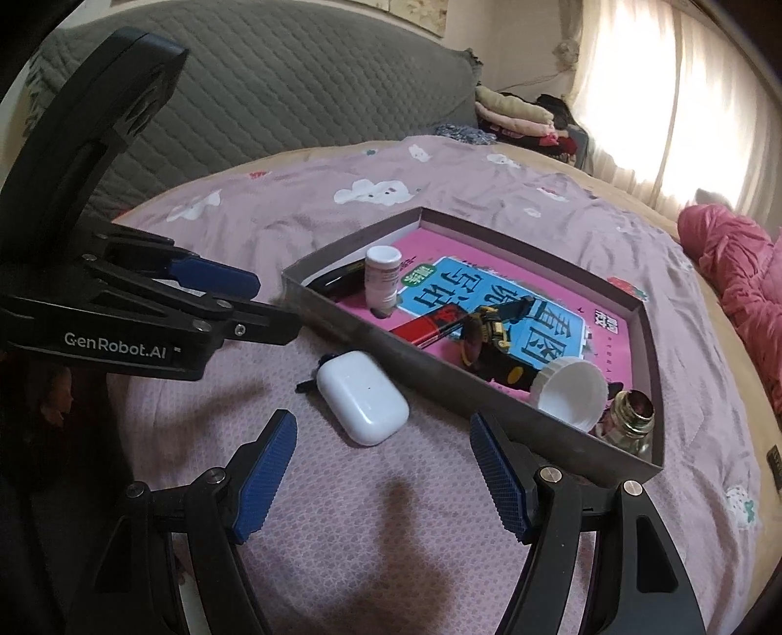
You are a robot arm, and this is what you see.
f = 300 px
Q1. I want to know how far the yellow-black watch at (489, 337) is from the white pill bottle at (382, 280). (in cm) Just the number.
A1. 9.2

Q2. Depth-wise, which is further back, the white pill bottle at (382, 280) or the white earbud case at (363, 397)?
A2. white pill bottle

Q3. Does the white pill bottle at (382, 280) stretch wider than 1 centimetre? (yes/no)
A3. yes

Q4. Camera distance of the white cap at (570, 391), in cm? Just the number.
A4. 14.5

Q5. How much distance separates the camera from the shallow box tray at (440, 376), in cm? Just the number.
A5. 17.3

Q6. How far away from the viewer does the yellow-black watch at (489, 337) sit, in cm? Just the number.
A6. 17.0

